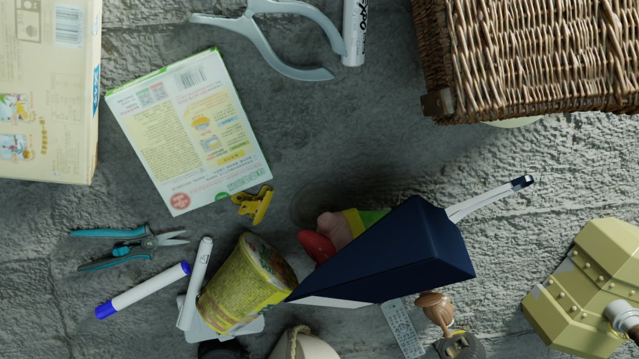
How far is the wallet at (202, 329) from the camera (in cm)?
76.5
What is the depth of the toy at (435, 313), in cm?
77.8
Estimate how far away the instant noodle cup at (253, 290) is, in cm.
69.6
